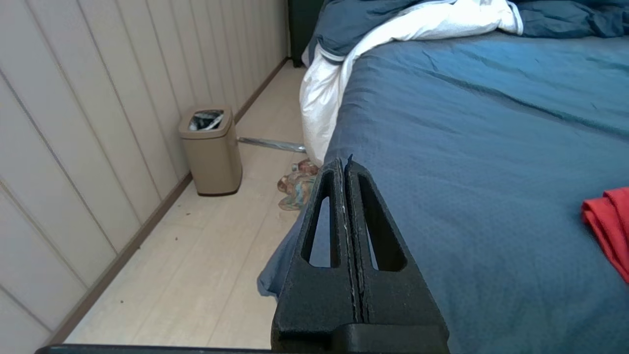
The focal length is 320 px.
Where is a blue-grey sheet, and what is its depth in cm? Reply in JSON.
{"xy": [483, 123], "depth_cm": 49.7}
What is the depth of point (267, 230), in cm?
95.3
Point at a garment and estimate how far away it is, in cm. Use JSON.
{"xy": [606, 210], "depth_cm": 32.7}
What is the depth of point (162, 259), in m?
0.88
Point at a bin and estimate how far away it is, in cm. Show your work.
Location: (210, 145)
Edges: (203, 106), (218, 195)
Size in the image = sqrt((218 - 203)^2 + (195 - 106)^2) = 90 px
Real size: about 29.8 cm
Depth = focal length * real size / size in the image = 320 * 29.8 / 90 = 106.0 cm
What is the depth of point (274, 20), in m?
1.74
